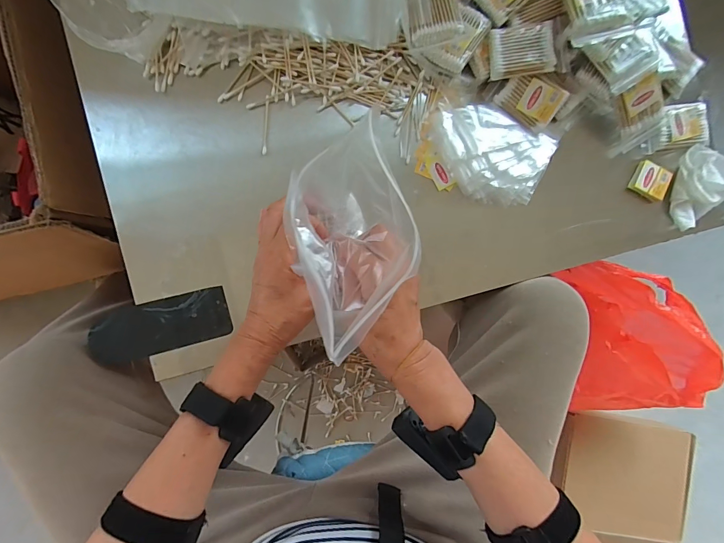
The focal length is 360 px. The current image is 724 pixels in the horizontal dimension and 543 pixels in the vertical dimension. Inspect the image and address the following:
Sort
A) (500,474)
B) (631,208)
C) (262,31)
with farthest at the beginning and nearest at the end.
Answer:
(631,208), (262,31), (500,474)

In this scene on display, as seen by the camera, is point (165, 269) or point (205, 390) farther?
point (165, 269)

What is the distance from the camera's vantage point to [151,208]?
0.431 metres

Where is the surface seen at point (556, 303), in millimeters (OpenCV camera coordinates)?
(230, 38, 428)

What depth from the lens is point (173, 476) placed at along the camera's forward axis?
0.884 ft

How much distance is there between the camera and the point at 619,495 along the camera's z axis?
0.931m

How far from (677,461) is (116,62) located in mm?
1356

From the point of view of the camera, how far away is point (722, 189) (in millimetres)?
463

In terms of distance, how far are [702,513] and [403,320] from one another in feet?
4.350

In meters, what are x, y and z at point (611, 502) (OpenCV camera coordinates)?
(0.645, 0.596, 0.933)

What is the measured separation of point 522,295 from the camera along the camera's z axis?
445 millimetres

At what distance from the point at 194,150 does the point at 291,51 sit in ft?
0.541

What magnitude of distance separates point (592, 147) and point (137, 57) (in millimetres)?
573

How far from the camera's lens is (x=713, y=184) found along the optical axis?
1.524 feet

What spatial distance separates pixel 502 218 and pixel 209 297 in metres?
0.379

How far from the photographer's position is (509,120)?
45.3 centimetres

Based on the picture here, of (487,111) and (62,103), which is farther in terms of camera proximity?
(62,103)

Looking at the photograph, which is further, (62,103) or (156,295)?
(62,103)

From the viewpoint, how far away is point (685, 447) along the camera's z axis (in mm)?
877

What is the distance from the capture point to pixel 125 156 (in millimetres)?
428

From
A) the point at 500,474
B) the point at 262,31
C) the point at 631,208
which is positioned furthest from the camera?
the point at 631,208

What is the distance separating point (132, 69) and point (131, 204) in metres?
0.160

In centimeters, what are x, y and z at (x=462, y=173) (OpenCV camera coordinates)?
(12.3, -12.0, 44.2)
